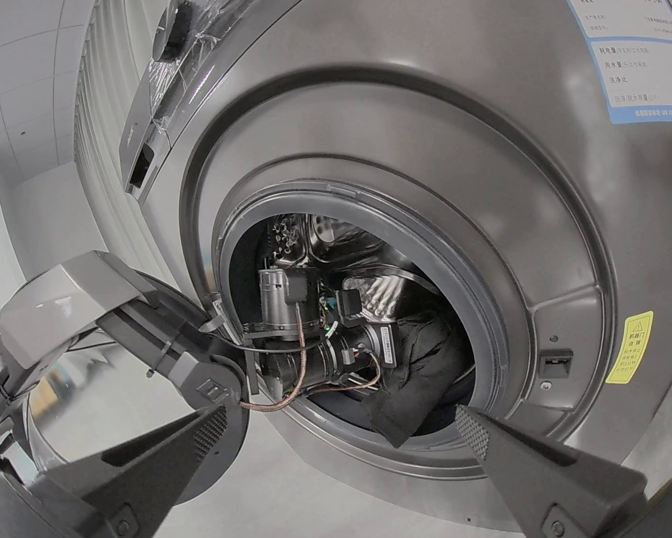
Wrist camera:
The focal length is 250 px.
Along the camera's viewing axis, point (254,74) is 13.0 cm out.
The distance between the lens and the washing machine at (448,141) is 10.9 cm.
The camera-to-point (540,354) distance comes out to 12.4 cm.
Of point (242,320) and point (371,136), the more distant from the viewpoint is point (242,320).
